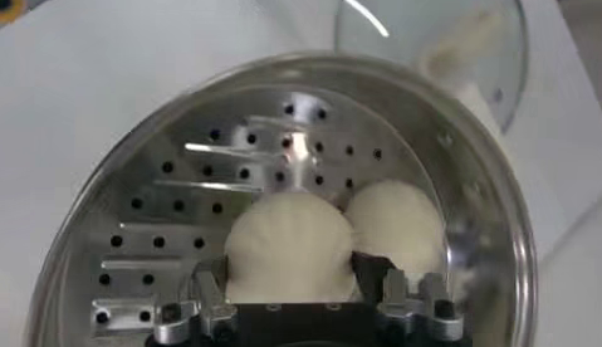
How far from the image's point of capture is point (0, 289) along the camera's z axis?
33.5 centimetres

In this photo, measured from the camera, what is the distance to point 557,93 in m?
0.601

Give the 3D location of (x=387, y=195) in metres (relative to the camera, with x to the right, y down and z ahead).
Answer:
(0.059, 0.015, 0.290)

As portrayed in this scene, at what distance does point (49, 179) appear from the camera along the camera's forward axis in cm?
34.6

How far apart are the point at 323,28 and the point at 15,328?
412mm

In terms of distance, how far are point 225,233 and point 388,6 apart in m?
0.348

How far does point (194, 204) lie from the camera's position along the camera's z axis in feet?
0.843

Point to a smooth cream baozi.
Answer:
(290, 248)

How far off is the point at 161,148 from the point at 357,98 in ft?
0.457

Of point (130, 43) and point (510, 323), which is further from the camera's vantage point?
point (130, 43)

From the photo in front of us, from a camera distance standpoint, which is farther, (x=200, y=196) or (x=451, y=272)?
(x=451, y=272)

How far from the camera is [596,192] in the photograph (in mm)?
643

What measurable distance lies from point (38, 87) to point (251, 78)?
0.247m

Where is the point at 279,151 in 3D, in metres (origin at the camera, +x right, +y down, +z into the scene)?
(-0.015, -0.015, 0.281)

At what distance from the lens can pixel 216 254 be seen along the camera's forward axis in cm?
26.5

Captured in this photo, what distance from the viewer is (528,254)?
0.282 m

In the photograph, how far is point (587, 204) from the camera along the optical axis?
63.6 cm

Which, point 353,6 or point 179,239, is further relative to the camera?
point 353,6
